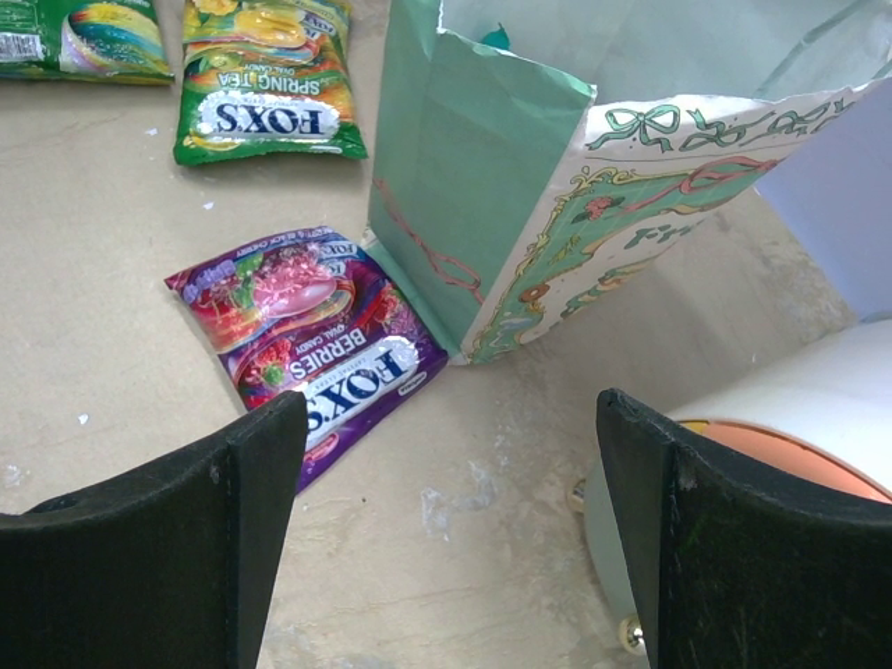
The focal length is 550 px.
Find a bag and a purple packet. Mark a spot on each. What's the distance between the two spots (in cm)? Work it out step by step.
Bag: at (446, 181), depth ~ 24.9 cm
Purple packet: at (314, 342), depth ~ 34.9 cm
Offset across the image ~ 11.3 cm
Depth offset = 34.9 - 24.9 = 10.0 cm
Straight-line distance = sqrt(offset across the image**2 + depth offset**2) = sqrt(11.3**2 + 10.0**2) = 15.1 cm
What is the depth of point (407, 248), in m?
0.341
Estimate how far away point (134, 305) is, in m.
0.357
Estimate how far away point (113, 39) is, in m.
0.383
